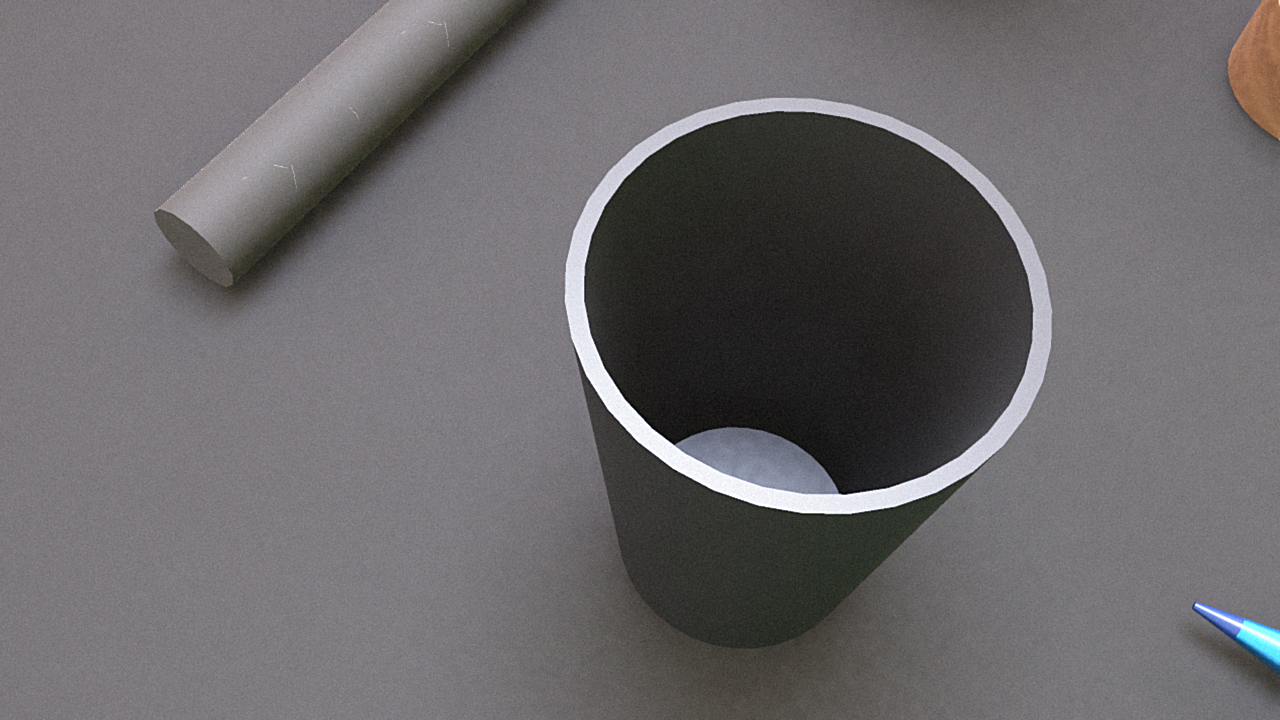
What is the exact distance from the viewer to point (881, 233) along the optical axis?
0.830ft

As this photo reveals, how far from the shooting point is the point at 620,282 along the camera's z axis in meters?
0.245

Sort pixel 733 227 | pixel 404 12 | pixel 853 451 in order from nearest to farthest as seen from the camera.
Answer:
pixel 733 227, pixel 853 451, pixel 404 12

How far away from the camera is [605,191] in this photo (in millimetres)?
225

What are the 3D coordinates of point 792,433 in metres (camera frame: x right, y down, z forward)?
(0.035, 0.017, 0.314)

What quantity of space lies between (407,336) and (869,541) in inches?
5.91

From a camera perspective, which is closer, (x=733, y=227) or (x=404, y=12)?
(x=733, y=227)

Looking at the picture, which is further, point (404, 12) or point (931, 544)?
point (404, 12)

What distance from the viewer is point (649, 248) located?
0.817ft

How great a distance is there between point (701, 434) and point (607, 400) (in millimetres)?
113

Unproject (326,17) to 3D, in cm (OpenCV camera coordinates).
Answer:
(-8.8, -9.6, 37.9)

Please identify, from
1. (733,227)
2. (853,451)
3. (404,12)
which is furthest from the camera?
(404,12)

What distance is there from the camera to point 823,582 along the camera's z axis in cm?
24.2

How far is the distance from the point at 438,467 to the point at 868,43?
175mm

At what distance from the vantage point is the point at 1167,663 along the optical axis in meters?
0.299

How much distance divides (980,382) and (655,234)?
0.210 feet

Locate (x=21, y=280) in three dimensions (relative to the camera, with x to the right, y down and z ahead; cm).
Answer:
(-15.3, -2.0, 33.3)

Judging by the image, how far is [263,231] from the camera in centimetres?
32.4

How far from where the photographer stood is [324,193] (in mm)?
338

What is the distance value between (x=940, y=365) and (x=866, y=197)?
3.5 centimetres

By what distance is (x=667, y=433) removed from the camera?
308 mm

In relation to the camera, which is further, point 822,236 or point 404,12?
point 404,12

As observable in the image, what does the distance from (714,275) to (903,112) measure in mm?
129
